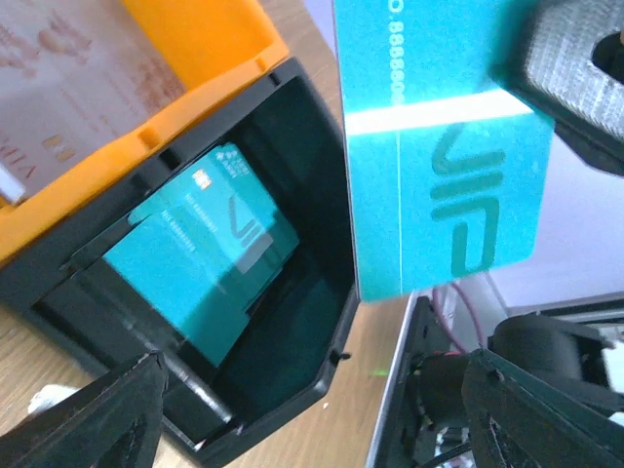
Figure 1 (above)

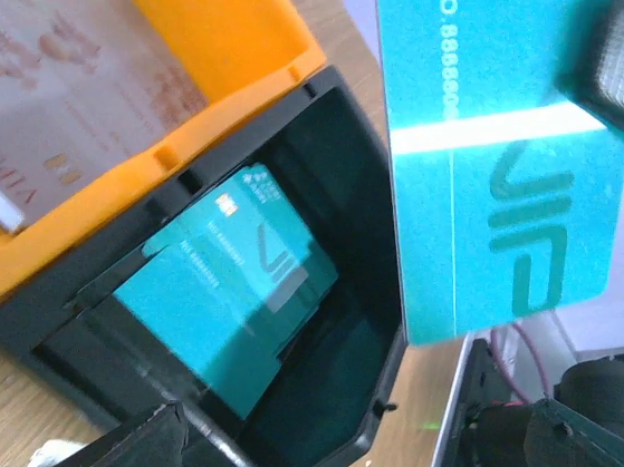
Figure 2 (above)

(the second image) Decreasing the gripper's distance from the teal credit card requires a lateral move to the right.
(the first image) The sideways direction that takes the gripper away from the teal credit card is left.
